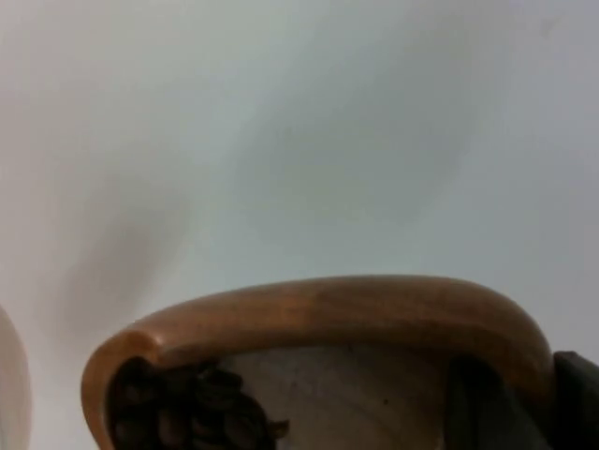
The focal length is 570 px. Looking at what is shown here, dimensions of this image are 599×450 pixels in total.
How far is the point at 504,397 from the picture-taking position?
0.319 ft

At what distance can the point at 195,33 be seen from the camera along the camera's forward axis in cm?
30.6

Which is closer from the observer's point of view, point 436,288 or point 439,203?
point 436,288

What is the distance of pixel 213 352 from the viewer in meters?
0.116

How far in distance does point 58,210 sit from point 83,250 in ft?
0.084

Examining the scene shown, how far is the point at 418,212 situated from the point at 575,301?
8.9 centimetres

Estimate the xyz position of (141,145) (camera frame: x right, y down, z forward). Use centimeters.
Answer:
(-8.3, -5.1, 30.5)

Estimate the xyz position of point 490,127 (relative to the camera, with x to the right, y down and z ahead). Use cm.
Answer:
(9.9, -5.9, 29.5)

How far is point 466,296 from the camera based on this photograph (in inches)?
4.56

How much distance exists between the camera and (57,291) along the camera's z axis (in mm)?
304

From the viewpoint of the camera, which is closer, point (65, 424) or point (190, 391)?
point (190, 391)

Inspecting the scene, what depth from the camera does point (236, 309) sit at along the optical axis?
11.6 cm

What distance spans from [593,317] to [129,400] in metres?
0.248

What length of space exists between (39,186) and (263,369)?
22.8 cm

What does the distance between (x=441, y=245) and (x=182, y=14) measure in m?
0.183

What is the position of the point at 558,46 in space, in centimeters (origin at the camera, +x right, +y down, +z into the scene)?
(13.3, -10.0, 29.5)

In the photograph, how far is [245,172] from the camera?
0.989ft

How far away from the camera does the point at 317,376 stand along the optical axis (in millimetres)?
129

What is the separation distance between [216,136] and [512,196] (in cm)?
15.6

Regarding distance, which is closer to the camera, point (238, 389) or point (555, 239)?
point (238, 389)

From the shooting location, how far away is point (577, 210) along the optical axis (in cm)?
29.1
